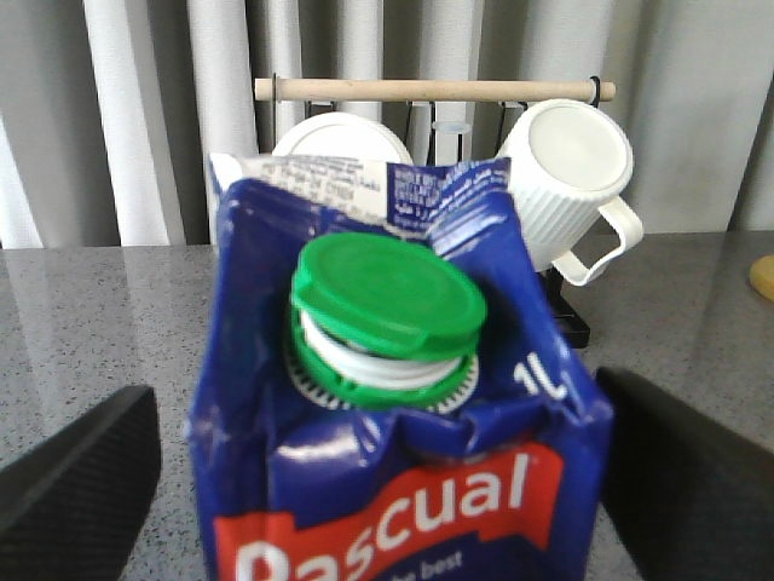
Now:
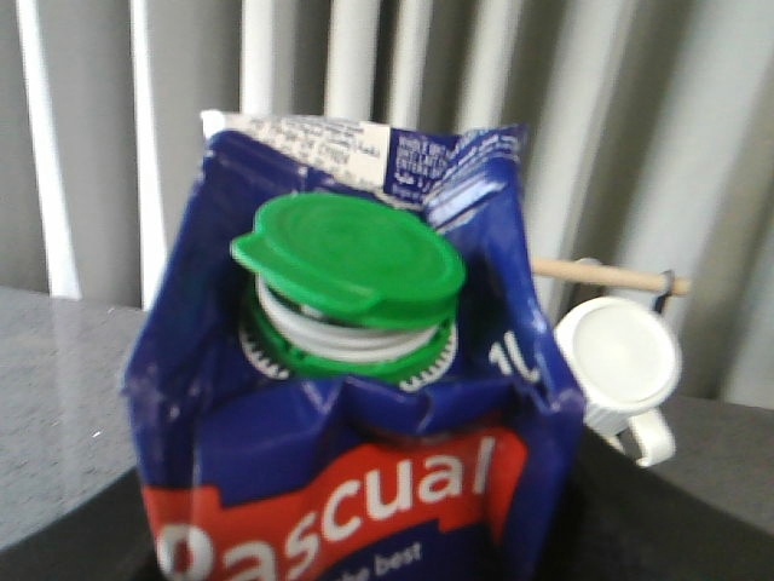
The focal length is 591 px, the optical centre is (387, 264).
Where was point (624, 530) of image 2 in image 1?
on the gripper
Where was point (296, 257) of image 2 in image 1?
moved
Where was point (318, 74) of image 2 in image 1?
out of view
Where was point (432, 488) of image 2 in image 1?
moved
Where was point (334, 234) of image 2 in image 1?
moved
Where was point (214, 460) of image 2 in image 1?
on the gripper
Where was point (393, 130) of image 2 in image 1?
moved
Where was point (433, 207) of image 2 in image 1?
moved
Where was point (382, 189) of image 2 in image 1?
moved
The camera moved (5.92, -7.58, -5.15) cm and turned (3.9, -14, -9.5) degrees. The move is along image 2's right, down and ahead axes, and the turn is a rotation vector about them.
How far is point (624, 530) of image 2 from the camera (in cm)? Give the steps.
Same point in image 1: it moves with the camera, so can't triangulate
Depth by eye ≈ 6.6 cm
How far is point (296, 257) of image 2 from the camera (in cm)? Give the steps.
Same point in image 1: it moved, so can't triangulate
Depth by eye ≈ 7.5 cm
